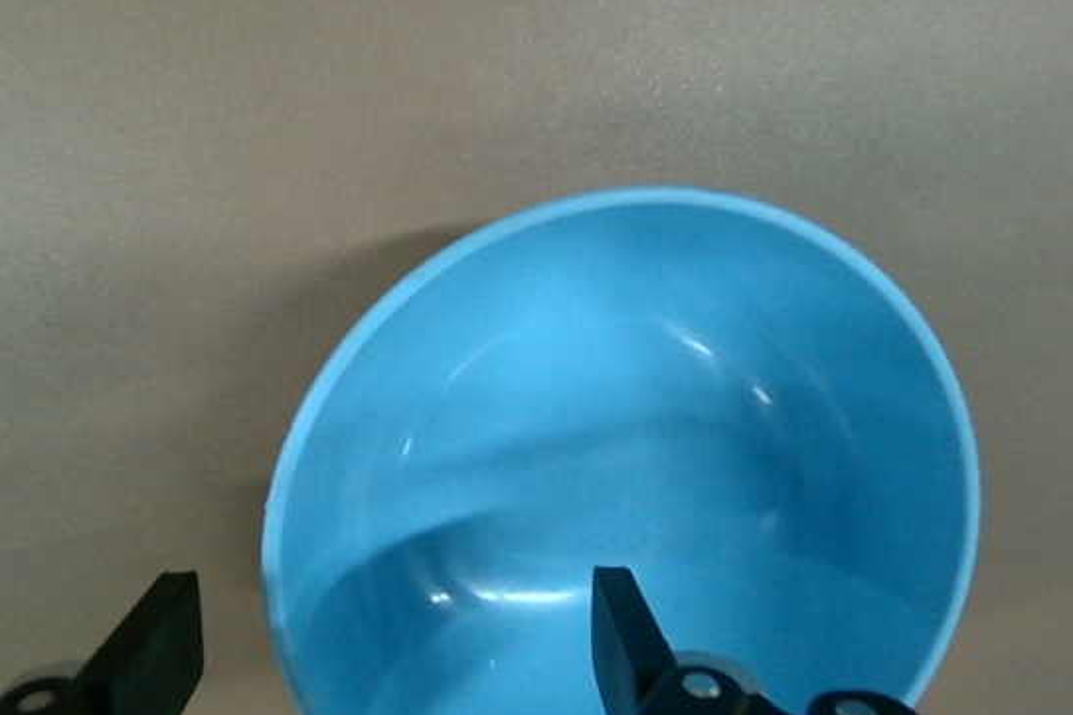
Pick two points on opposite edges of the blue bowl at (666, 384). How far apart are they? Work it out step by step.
Actual span ≈ 13.9 cm
Edges: (264, 539), (965, 407)
Span in the image = √((965 - 264)² + (539 - 407)²) = 713 px
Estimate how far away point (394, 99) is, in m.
0.174
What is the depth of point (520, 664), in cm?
17.3
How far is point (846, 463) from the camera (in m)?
0.172
